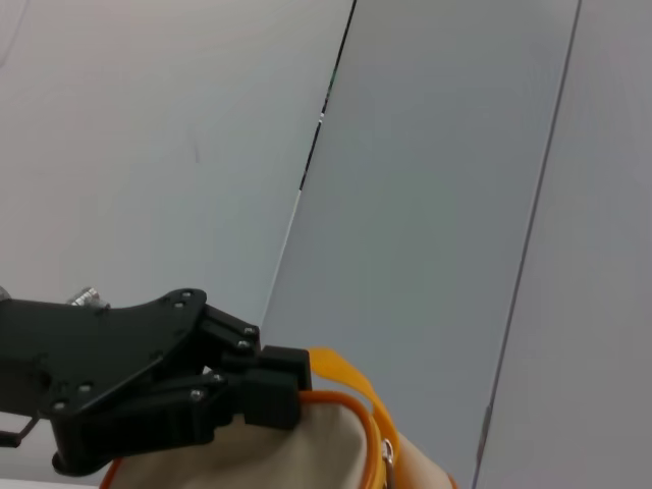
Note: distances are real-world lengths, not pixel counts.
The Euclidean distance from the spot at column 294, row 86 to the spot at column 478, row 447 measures 22.3 inches.
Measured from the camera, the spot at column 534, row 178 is 24.3 inches away.
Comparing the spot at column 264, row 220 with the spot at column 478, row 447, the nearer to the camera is the spot at column 478, row 447.
